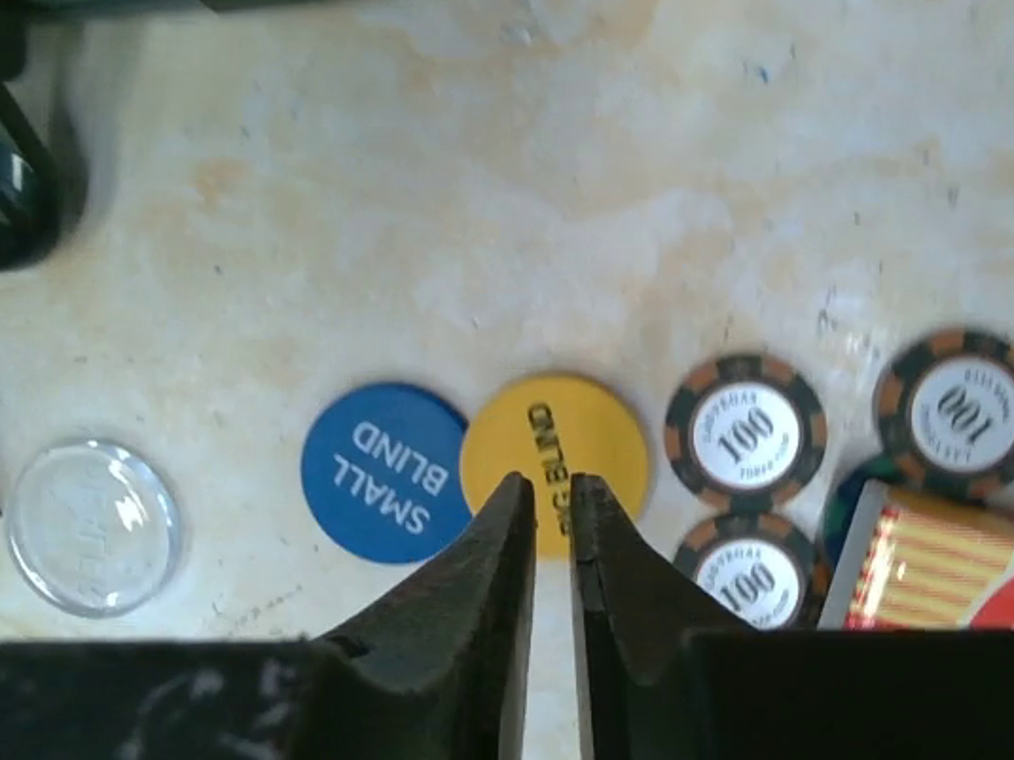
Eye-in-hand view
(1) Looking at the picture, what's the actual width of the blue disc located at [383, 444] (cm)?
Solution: 4.2 cm
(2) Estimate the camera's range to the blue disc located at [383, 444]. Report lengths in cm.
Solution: 21.3 cm
